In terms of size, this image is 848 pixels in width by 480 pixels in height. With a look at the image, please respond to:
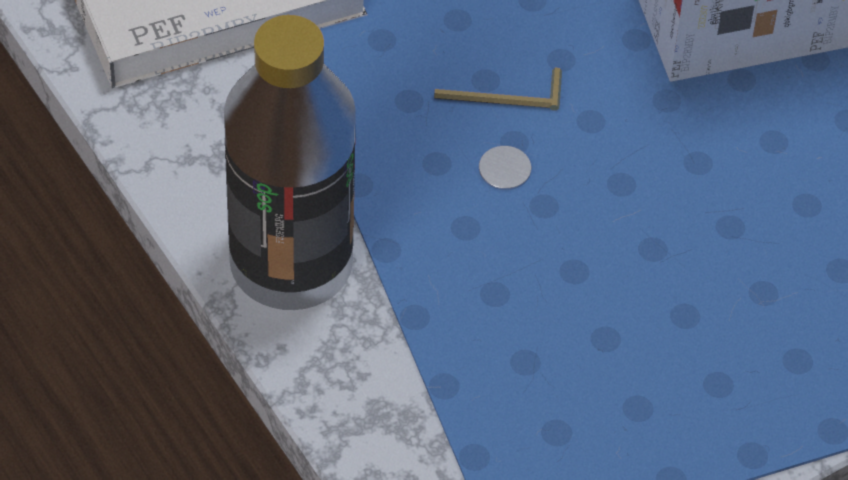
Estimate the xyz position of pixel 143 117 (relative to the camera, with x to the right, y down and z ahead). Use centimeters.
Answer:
(-13.6, -6.0, 152.1)

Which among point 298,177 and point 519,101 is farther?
point 519,101

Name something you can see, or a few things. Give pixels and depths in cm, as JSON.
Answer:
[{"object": "coin", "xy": [505, 167], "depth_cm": 150.4}, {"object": "bottle", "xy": [290, 170], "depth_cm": 136.9}]

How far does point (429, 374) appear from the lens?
1.438m

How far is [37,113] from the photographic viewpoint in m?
2.280

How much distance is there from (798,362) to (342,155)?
0.785 feet

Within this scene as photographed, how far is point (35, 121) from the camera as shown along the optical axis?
89.61 inches

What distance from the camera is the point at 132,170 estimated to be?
1503 mm

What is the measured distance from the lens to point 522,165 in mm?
1505

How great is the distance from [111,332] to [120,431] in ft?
0.265

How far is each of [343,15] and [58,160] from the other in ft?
2.426

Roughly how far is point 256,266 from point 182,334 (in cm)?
74.5

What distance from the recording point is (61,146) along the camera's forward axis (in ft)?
7.428

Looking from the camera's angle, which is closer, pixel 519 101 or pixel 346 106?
pixel 346 106

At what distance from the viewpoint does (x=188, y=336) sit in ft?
7.132

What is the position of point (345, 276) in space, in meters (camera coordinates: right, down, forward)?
(-0.037, 0.017, 1.464)

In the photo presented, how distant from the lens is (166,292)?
2194 millimetres
